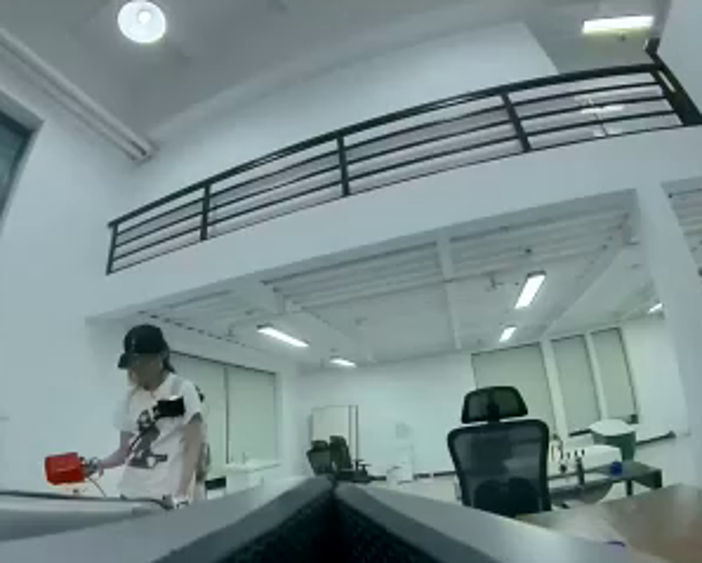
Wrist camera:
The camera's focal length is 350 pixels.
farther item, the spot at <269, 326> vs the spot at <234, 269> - The spot at <269, 326>.
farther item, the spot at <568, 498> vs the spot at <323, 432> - The spot at <323, 432>.
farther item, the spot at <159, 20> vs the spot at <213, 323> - The spot at <213, 323>.
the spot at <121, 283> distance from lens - 3.34 m.
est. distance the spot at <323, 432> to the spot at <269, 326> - 2.94 m.
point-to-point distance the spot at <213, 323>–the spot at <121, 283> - 1.36 m.
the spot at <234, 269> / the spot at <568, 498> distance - 2.85 m.
